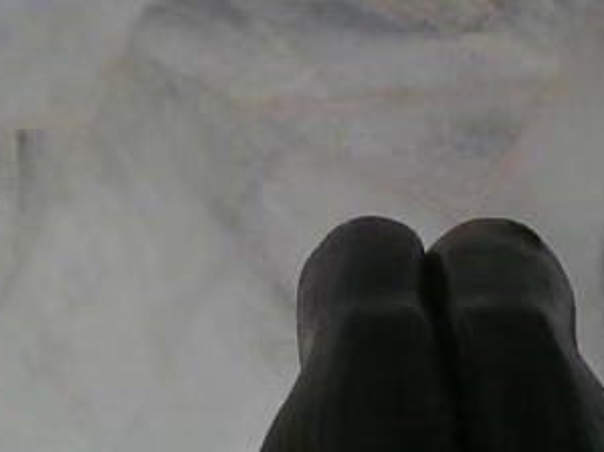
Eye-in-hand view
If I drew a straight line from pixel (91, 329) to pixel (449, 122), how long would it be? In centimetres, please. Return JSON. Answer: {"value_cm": 34}
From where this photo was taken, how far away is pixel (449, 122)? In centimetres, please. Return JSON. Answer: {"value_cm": 63}
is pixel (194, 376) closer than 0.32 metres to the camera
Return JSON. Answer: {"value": false}
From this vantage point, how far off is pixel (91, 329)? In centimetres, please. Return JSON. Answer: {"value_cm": 71}
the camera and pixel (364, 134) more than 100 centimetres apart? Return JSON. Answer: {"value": false}
